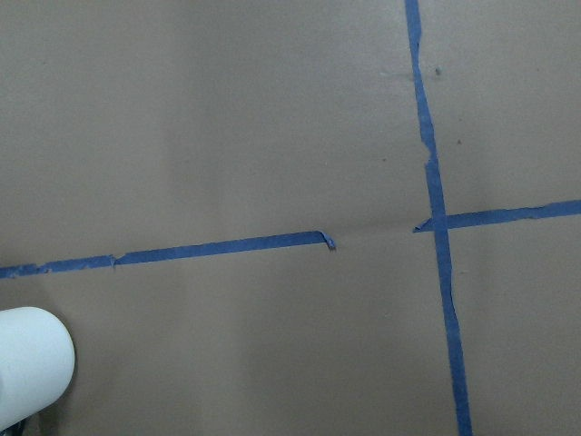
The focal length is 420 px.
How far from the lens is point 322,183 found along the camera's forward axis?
0.329 m

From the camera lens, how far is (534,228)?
0.982 ft

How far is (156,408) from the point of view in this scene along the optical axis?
348mm

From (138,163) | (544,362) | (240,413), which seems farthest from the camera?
(138,163)

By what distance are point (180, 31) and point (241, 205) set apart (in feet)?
0.524

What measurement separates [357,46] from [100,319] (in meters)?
0.311

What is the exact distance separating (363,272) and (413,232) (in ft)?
0.159

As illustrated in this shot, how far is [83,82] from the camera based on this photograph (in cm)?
37.4

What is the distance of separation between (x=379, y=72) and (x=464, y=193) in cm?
11.2

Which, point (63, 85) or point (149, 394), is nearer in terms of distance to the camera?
point (149, 394)

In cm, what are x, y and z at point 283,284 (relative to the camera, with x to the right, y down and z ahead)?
(-0.6, 5.4, 33.2)

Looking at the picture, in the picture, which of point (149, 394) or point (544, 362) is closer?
point (544, 362)

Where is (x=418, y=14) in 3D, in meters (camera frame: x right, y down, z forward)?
(0.097, -0.155, 0.321)

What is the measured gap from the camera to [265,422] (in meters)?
0.330

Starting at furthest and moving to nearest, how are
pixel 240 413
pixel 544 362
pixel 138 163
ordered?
1. pixel 138 163
2. pixel 240 413
3. pixel 544 362

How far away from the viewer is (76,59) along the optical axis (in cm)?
37.7

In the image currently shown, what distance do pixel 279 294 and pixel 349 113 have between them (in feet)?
0.501

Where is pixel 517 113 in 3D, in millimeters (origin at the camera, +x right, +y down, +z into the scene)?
(164, -75, 304)

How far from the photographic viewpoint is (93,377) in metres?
0.360

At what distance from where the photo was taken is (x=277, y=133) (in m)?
0.338

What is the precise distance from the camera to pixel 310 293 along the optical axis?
1.074ft

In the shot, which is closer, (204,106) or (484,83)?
(484,83)

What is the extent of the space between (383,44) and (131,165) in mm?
231
